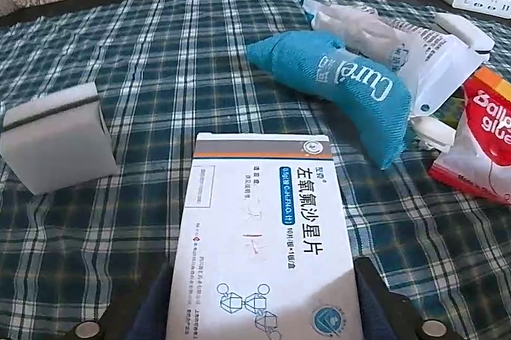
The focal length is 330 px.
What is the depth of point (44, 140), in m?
0.123
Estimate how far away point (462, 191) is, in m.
0.167
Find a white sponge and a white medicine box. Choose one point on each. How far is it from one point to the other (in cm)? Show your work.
White sponge: at (58, 138), depth ≈ 12.6 cm
White medicine box: at (261, 245), depth ≈ 11.4 cm
Offset in the image plane ≈ 10.0 cm
Depth offset = 12.6 − 11.4 = 1.2 cm
Distance = √(offset in the image plane² + depth offset²) = √(10.0² + 1.2²) = 10.1 cm
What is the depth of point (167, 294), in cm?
10.2
